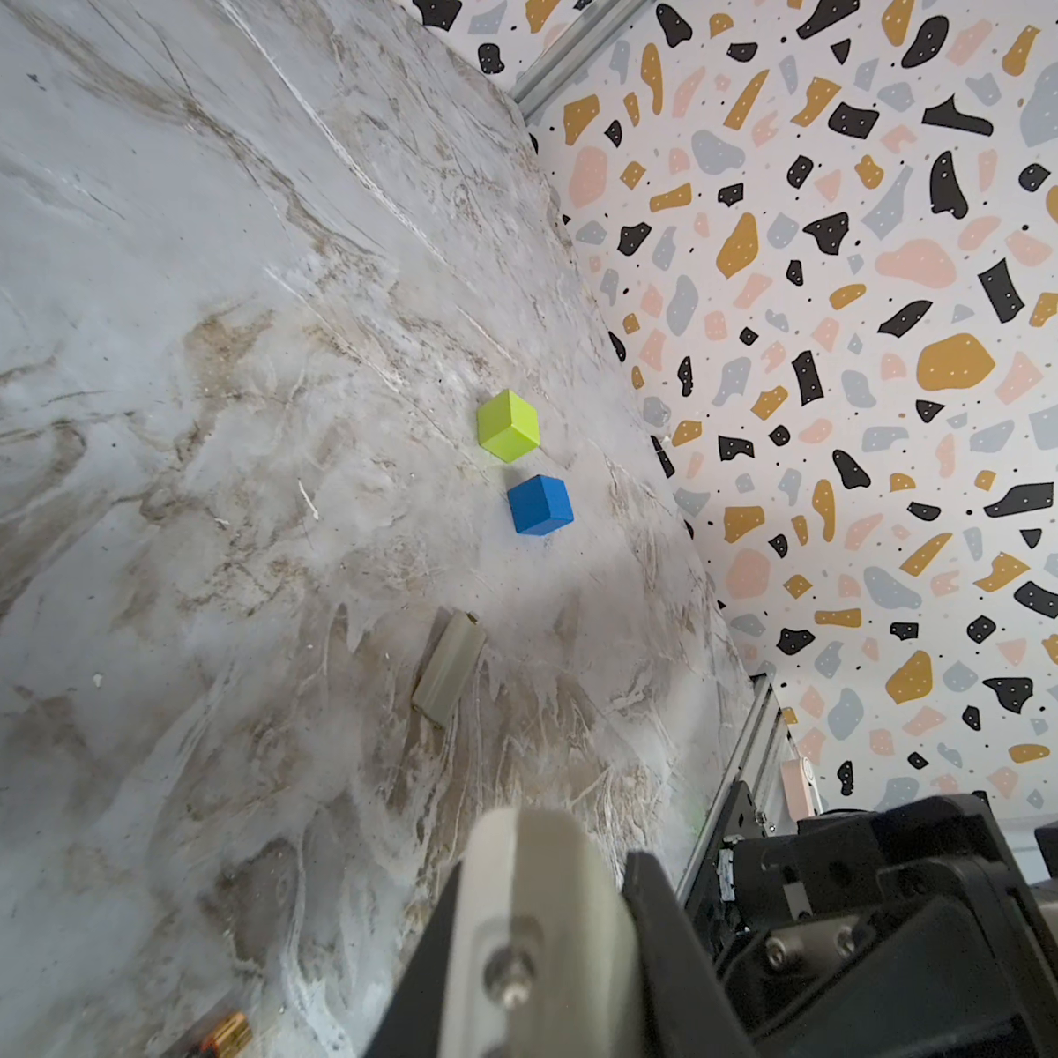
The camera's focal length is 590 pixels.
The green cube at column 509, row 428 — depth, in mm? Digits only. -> 390
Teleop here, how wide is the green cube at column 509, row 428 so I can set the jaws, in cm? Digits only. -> 4
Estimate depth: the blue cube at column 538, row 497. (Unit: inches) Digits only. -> 16
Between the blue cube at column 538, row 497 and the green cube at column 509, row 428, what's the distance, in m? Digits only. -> 0.05
